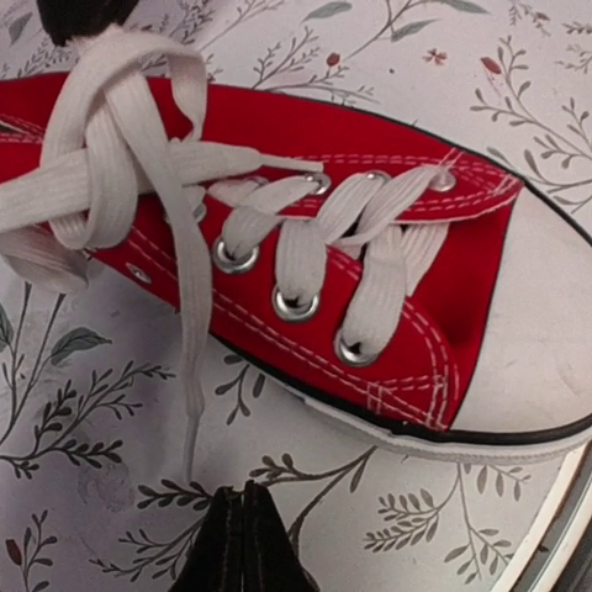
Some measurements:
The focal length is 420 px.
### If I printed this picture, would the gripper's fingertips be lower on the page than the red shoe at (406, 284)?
Yes

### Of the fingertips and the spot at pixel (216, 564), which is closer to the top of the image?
The fingertips

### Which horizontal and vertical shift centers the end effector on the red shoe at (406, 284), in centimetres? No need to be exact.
Right: 3 cm, up: 5 cm

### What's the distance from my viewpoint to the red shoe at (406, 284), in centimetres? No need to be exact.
Roughly 8 cm

